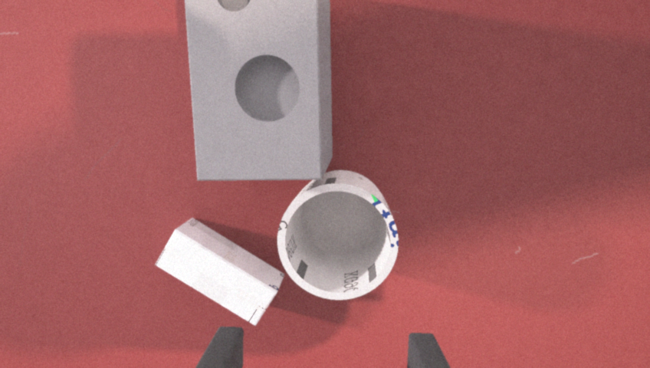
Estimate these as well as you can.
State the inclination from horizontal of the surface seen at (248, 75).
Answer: 0 deg
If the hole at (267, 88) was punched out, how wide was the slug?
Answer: 2.0 centimeters
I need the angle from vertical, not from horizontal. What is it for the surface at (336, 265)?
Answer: 2 deg
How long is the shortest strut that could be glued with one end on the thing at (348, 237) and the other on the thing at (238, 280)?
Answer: 1.8 centimeters
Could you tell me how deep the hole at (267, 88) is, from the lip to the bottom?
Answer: 0.5 centimeters
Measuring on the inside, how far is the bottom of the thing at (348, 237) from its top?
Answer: 4.0 centimeters
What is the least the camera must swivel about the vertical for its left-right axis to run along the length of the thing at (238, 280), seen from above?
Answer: 32 deg
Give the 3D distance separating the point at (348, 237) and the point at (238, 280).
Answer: 5.3 centimeters
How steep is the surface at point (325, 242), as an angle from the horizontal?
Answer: 0 deg
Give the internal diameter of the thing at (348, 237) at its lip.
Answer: 3.9 centimeters
